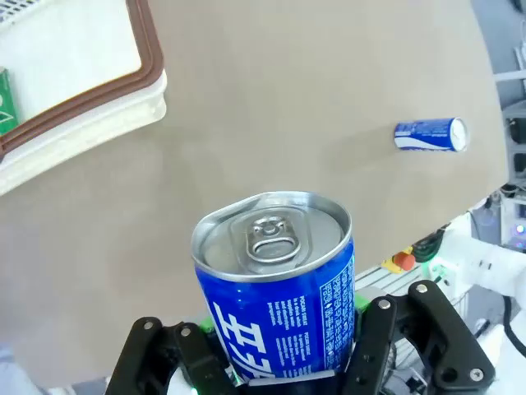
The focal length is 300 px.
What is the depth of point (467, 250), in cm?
63.7
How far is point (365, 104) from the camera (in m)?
0.458
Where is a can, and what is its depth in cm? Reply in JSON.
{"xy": [273, 254], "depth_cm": 8.7}
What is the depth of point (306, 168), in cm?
44.1
